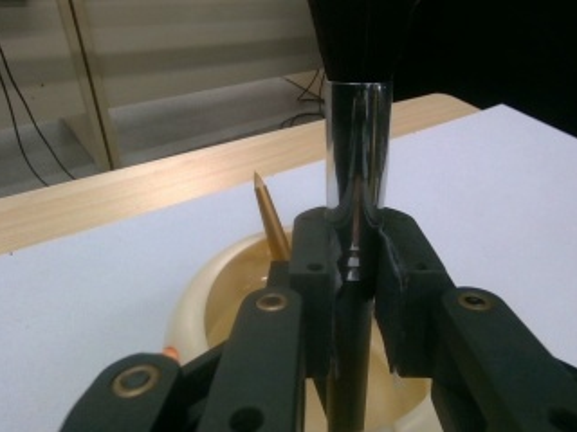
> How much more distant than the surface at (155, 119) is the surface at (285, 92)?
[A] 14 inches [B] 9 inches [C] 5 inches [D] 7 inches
A
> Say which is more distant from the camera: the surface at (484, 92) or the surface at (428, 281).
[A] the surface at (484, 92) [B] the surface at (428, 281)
A
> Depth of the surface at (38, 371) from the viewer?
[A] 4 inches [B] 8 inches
B
